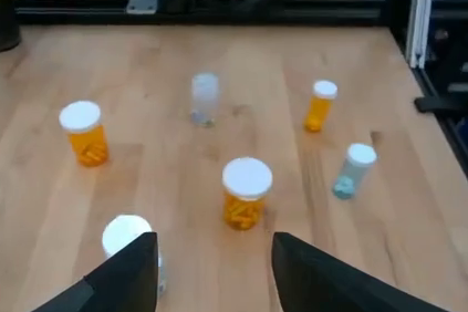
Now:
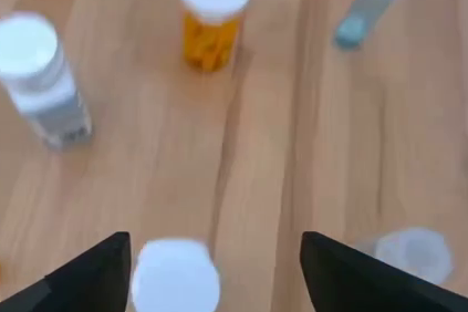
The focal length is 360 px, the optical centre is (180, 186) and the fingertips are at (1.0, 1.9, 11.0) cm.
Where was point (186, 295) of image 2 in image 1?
out of view
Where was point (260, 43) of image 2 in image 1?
[280, 204]
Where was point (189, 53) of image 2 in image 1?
[229, 218]
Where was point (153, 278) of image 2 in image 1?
out of view
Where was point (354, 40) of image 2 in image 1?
[349, 192]
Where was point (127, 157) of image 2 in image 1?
[195, 303]
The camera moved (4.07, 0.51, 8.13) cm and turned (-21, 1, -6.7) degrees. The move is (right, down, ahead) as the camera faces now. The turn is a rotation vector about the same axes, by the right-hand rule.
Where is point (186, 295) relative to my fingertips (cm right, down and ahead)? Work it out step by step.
Same point in image 1: out of view, so can't triangulate
Depth by eye: about 15.5 cm
Right of the camera = (x - centre x) * depth / focal length = (186 - 180) * 15.5 / 360 = 0.3 cm
Down from the camera = (y - centre y) * depth / focal length = (295 - 186) * 15.5 / 360 = 4.7 cm
Offset = (right, down, depth) - fingertips = (0.3, 4.7, 15.5) - (1.0, 1.9, 11.0) = (-0.7, 2.8, 4.5) cm
Between the fingers? no
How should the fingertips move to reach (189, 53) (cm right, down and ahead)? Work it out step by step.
Same point in image 1: (229, 218)
Lens distortion: small
Without the rotation = (229, 218) rotated by (21, -1, 6.7) degrees = (228, 89)
Parallax in x = 228 - 189 = 39 px
Pixels from centre = 228 - 180 = 48 px
Depth = (focal length * move right - pixels from centre * move ahead) / parallax = (360 * 4.07 - 48 * 8.13) / 39 = (1465.2 - 390.24) / 39 = 1074.96 / 39 = 27.6 cm
Right of the camera = (x - centre x) * depth / focal length = (189 - 180) * 27.6 / 360 = 0.7 cm
Down from the camera = (y - centre y) * depth / focal length = (53 - 186) * 27.6 / 360 = -10.2 cm
Offset = (right, down, depth) - fingertips = (0.7, -10.2, 27.6) - (1.0, 1.9, 11.0) = (-0.3, -12.1, 16.6) cm
Between the fingers? no
